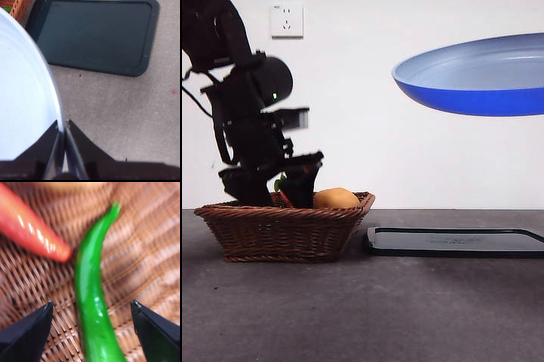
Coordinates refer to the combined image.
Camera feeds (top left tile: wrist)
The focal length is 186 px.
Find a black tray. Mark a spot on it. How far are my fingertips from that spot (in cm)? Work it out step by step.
Where the fingertips would meet: pixel (64, 133), depth ~ 12.3 cm
Black tray: pixel (93, 35), depth ~ 37.4 cm
Ahead = object depth - fingertip depth = 37.4 - 12.3 = 25.1 cm
Right of the fingertips ~ 5.9 cm
Down from the fingertips ~ -13.5 cm
Distance = sqrt(ahead**2 + right**2 + down**2) = sqrt(25.1**2 + 5.9**2 + (-13.5)**2) = 29.1 cm
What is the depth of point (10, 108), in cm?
16.3
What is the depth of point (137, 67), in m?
0.33
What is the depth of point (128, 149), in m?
0.30
